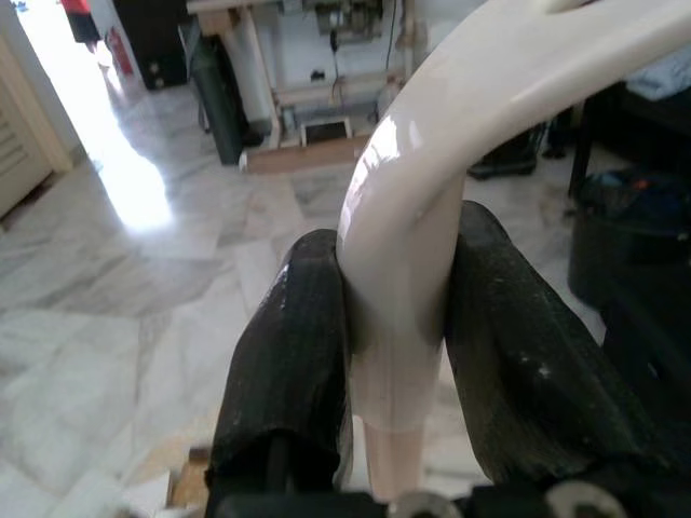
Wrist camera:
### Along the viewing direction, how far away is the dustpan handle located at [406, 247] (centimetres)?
6.5 centimetres

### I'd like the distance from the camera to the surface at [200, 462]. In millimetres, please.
851 millimetres

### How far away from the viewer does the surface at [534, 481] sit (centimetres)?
7.7 centimetres

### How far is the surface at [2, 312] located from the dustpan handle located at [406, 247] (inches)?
66.1 inches

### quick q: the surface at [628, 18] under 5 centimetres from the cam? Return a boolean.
False

